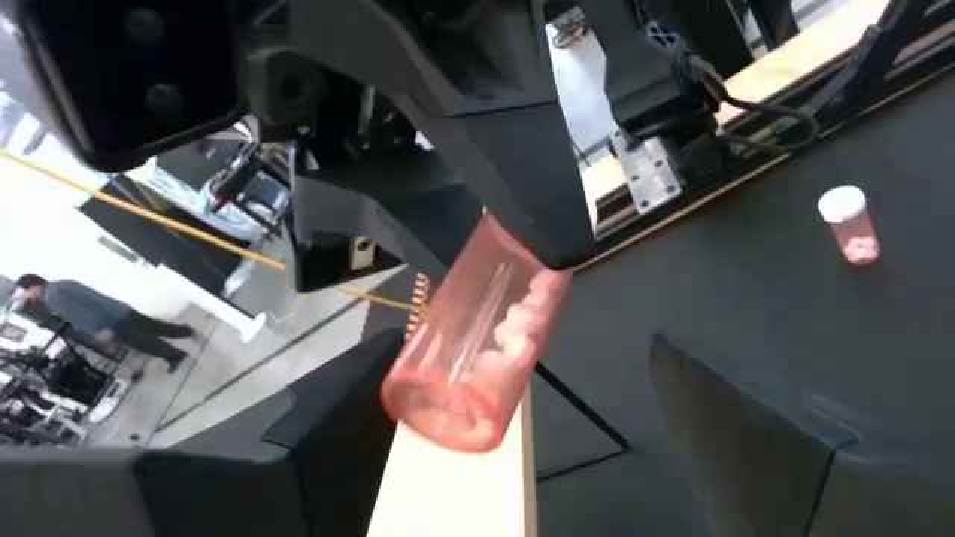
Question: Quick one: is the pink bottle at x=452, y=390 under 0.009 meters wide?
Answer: No

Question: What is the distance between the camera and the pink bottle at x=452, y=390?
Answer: 0.080 meters

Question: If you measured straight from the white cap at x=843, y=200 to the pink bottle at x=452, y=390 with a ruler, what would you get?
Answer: 0.370 meters

